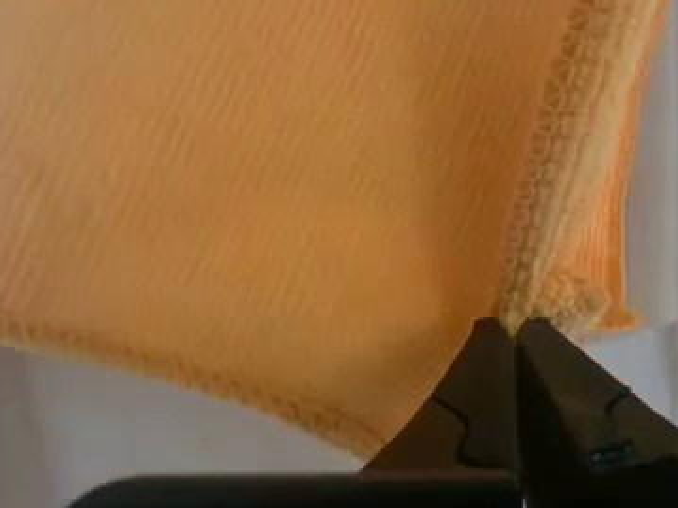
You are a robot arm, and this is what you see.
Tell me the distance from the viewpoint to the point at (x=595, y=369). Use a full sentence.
The z-distance from the camera to the point at (x=595, y=369) is 7.9cm.

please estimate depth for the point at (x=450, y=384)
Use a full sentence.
From where the picture was taken, the point at (x=450, y=384) is about 7.7cm away.

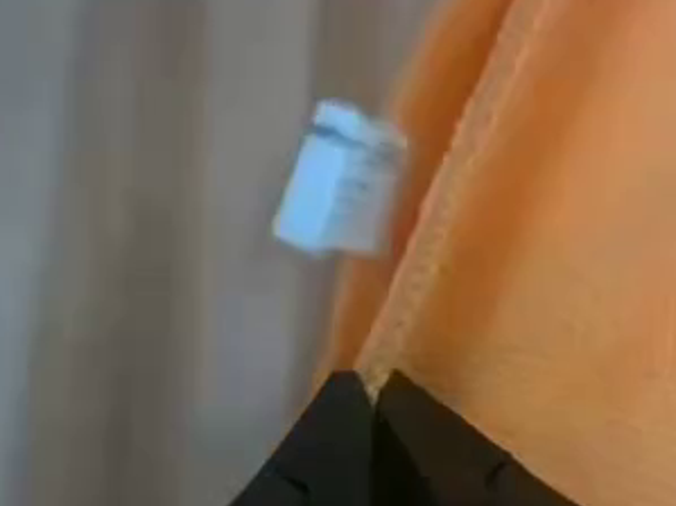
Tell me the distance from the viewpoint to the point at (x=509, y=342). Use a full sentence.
The z-distance from the camera to the point at (x=509, y=342) is 12.0cm.

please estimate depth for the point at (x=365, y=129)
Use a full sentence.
From where the picture was taken, the point at (x=365, y=129) is about 12.4cm away.

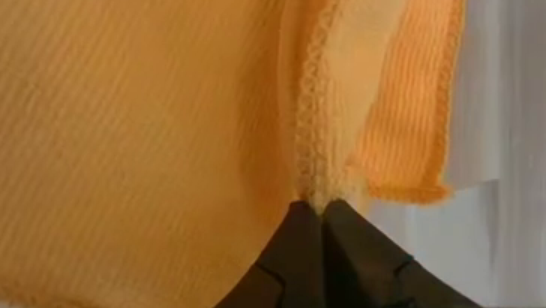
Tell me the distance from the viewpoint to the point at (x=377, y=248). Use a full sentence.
The z-distance from the camera to the point at (x=377, y=248) is 8.1cm.

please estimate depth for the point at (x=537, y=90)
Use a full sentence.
From where the picture was taken, the point at (x=537, y=90) is about 18.2cm away.

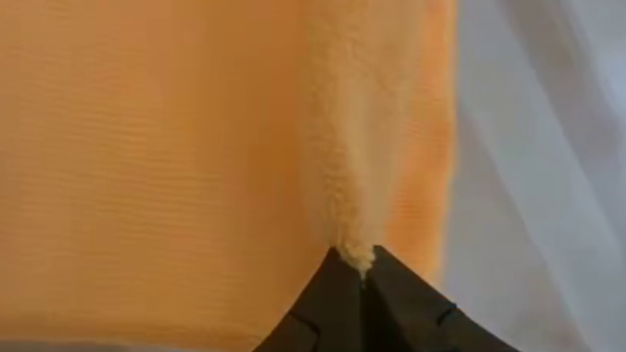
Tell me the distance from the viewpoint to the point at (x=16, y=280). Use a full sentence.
The z-distance from the camera to the point at (x=16, y=280) is 11.4cm.

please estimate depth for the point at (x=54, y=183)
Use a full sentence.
From where the picture was taken, the point at (x=54, y=183) is about 12.1cm away.

